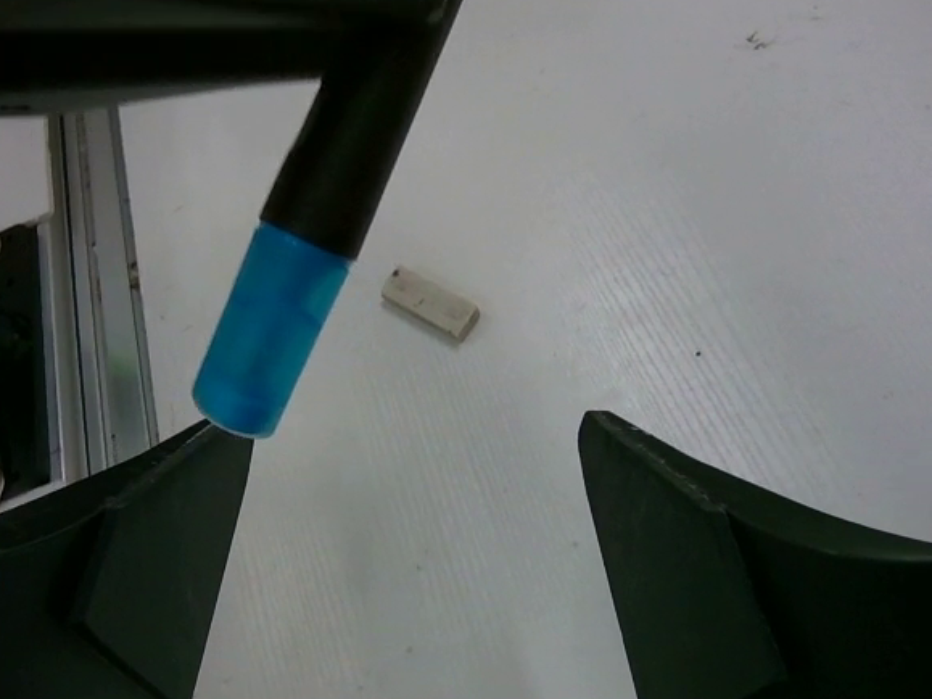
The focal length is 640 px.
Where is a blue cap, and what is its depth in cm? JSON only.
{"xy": [290, 281], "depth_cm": 9.7}
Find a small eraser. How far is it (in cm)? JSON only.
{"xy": [411, 292], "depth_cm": 34.7}
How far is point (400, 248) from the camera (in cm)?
37.2
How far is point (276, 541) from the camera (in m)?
0.32
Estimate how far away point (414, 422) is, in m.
0.33
